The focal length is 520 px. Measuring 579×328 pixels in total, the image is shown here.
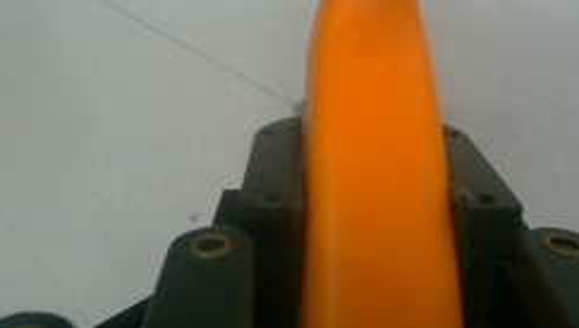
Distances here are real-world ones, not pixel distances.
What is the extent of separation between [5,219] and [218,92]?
93mm

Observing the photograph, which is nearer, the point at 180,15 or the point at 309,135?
the point at 309,135

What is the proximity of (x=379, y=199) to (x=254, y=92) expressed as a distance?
0.346ft

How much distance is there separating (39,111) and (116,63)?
38 millimetres

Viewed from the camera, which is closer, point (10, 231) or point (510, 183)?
point (510, 183)

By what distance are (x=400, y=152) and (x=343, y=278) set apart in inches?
0.91

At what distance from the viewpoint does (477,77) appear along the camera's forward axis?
0.489ft

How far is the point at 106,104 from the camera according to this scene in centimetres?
20.3

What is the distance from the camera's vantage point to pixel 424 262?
7.5 cm

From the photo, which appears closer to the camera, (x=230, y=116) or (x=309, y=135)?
(x=309, y=135)

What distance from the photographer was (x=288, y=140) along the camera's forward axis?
0.10 m

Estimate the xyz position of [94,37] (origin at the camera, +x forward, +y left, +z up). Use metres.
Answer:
(0.224, 0.083, 0.055)

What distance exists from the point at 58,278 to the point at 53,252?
0.034ft

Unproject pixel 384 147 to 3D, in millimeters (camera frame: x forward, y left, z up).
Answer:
(85, -16, 3)

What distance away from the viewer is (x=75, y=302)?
0.558 ft

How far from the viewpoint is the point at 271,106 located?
0.17 metres

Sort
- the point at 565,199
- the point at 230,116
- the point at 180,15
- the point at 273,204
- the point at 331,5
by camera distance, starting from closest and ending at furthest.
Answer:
the point at 273,204 < the point at 331,5 < the point at 565,199 < the point at 230,116 < the point at 180,15

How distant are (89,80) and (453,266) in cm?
17.9

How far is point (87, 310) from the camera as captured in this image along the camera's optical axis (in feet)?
0.55

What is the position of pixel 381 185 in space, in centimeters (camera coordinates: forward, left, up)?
(8.1, -1.5, -0.3)

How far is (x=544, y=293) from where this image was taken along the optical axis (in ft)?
0.20

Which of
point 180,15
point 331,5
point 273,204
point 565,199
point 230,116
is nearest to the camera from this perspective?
point 273,204

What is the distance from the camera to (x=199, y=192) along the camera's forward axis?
0.555 ft
